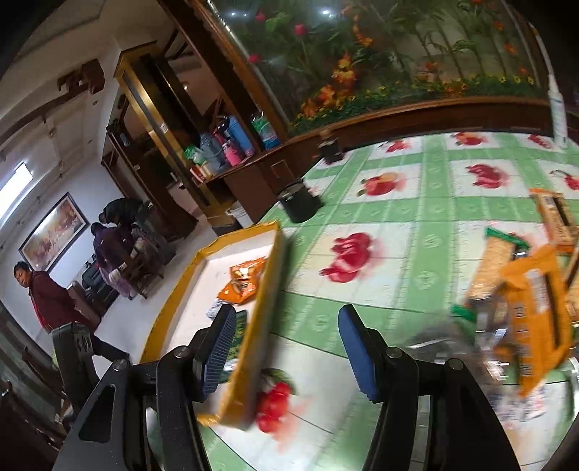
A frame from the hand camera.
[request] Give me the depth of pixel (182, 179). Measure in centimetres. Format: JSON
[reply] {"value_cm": 215.6}
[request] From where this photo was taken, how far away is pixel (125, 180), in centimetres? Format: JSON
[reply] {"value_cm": 364.8}
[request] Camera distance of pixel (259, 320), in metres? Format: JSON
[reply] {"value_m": 0.221}
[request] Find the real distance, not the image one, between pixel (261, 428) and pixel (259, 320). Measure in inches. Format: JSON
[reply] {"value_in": 4.5}
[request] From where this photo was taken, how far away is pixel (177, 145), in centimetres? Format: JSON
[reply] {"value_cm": 180.8}
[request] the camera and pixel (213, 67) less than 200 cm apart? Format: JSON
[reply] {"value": true}
